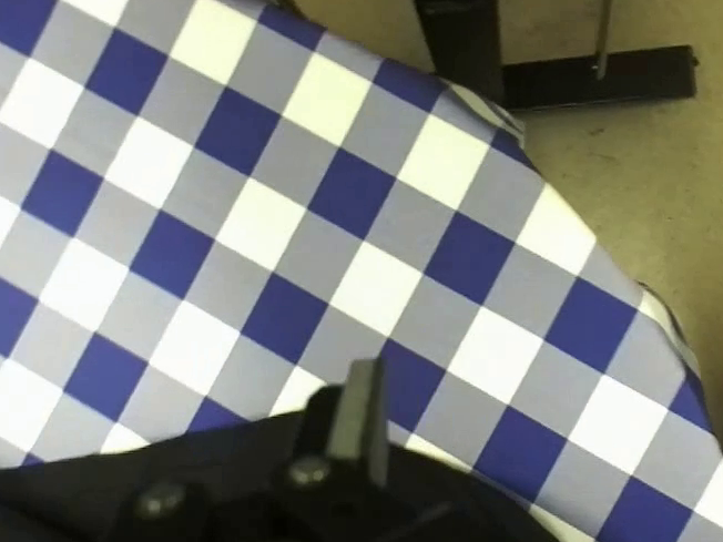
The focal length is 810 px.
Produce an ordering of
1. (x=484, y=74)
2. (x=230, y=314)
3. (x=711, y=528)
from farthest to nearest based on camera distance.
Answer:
(x=484, y=74), (x=230, y=314), (x=711, y=528)

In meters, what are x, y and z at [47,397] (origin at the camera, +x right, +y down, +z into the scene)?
(-0.197, 0.080, 0.538)

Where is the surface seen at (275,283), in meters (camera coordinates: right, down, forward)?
(-0.052, 0.008, 0.511)

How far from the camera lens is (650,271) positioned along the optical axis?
1228mm

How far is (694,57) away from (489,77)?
41.6 centimetres

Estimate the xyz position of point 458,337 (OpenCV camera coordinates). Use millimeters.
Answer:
(59, 40, 484)

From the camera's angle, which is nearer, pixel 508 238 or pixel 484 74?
pixel 508 238

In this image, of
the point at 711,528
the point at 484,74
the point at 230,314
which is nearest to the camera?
the point at 711,528

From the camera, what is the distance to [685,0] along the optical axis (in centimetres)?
120.4

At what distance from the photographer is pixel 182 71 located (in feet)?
1.73

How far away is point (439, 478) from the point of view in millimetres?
471

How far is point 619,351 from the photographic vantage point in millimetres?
463

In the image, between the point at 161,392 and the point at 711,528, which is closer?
the point at 711,528

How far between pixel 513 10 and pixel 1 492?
40.11 inches

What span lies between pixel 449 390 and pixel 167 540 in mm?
389

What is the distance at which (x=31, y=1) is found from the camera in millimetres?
546

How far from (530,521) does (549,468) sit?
36 mm

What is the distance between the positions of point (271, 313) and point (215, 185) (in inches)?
3.42

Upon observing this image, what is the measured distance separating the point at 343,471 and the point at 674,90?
45.66 inches

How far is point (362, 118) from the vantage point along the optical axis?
0.50m

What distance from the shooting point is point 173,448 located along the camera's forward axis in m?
0.51

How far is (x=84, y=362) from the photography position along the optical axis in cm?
53.4

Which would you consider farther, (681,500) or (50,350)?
(50,350)
